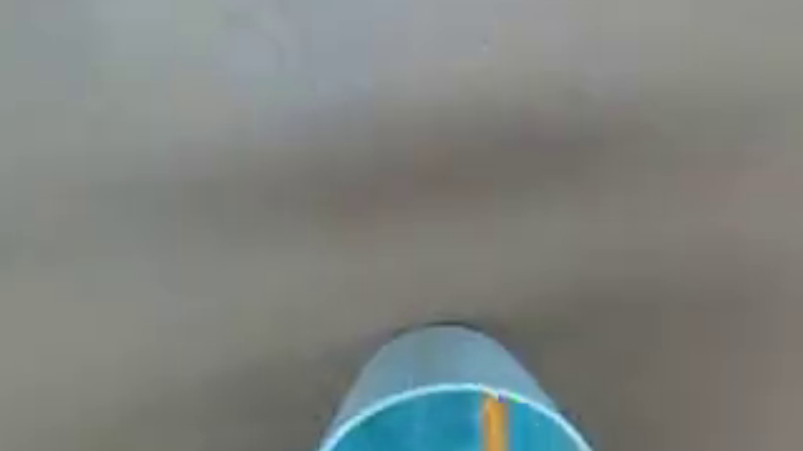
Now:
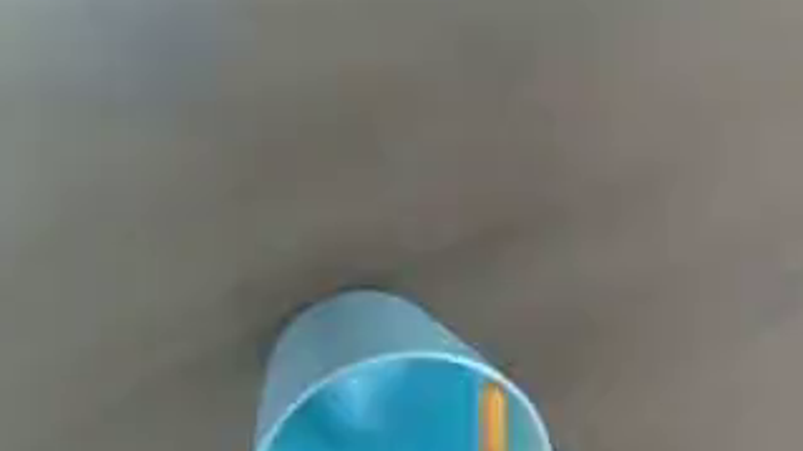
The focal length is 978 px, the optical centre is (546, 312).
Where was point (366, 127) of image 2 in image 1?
[495, 172]
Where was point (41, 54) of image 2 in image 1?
[212, 45]
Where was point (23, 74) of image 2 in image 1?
[191, 60]
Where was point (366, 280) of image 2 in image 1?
[463, 322]
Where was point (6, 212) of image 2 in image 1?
[142, 186]
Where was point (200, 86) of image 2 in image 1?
[349, 103]
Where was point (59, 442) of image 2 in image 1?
[132, 421]
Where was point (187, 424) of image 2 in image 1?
[258, 430]
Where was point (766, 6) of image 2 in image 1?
out of view
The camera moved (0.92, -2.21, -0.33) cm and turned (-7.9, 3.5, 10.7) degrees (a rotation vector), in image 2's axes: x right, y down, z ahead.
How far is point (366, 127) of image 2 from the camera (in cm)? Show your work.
In image 1: (495, 172)
Lens distortion: small
Corrected for the turn = (495, 172) rotated by (7.9, -3.5, -10.7) degrees = (394, 48)
Parallax in y = 48 - 127 = -79 px
Pixels from centre = 48 - 312 = -264 px
Depth = (focal length × move down - pixels from centre × move ahead) / parallax = (978 × (-2.21) - (-264) × (-0.33)) / (-79) = (-2161.38 - 87.12) / (-79) = -2248.5 / (-79) = 28.5 cm
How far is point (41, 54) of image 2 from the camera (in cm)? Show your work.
In image 1: (212, 45)
Lens distortion: small
Corrected for the turn = (212, 45) rotated by (7.9, -3.5, -10.7) degrees = (67, -36)
Parallax in y = -36 - 54 = -90 px
Pixels from centre = -36 - 312 = -348 px
Depth = (focal length × move down - pixels from centre × move ahead) / parallax = (978 × (-2.21) - (-348) × (-0.33)) / (-90) = (-2161.38 - 114.84) / (-90) = -2276.22 / (-90) = 25.3 cm
